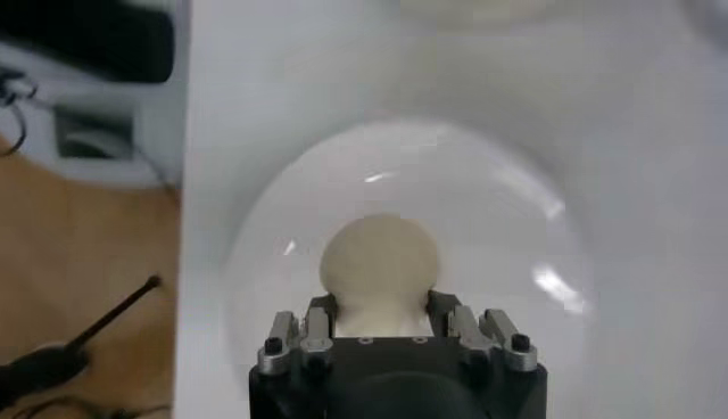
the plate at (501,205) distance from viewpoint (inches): 13
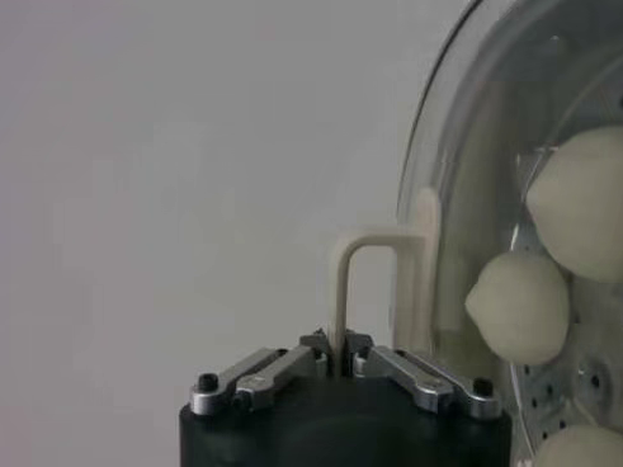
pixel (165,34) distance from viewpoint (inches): 18
